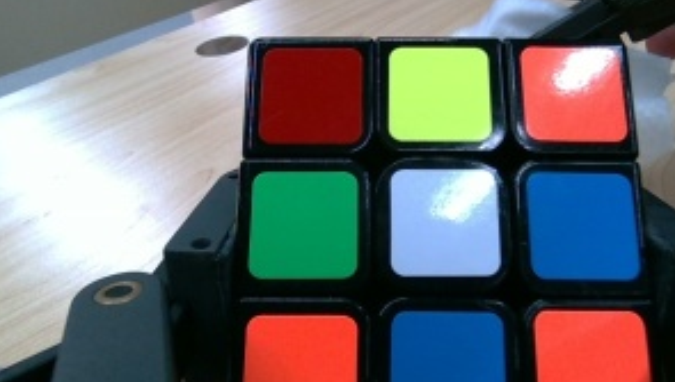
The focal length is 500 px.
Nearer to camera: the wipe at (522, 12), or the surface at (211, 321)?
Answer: Between the wipe at (522, 12) and the surface at (211, 321), the one more in the foreground is the surface at (211, 321).
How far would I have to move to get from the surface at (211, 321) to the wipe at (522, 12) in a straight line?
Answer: The Euclidean distance from the surface at (211, 321) to the wipe at (522, 12) measures 20.0 cm.
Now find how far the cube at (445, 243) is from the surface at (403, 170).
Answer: The distance separating the surface at (403, 170) and the cube at (445, 243) is roughly 1.3 cm.
